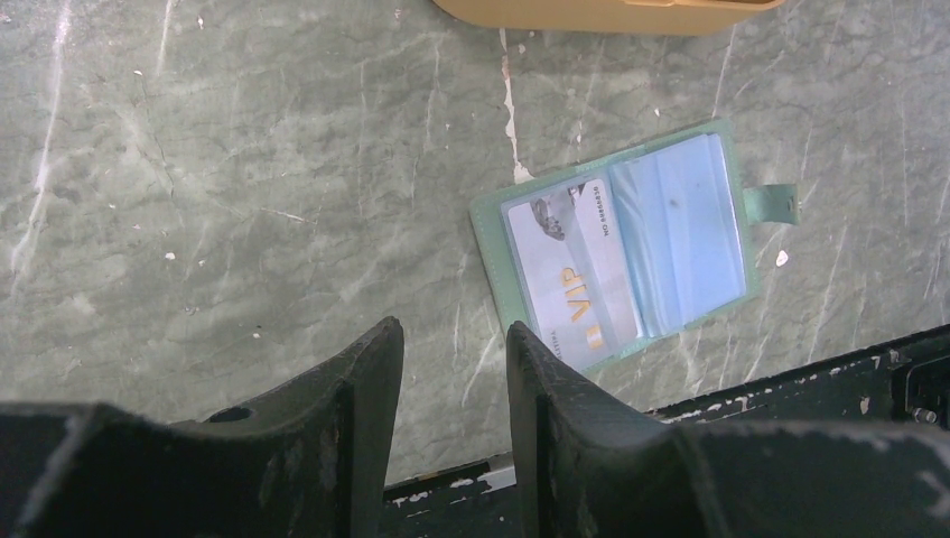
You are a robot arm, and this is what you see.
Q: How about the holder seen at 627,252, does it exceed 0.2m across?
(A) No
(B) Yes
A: (A)
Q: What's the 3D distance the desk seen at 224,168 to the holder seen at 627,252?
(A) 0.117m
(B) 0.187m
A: (B)
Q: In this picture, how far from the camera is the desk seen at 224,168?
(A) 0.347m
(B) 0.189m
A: (B)
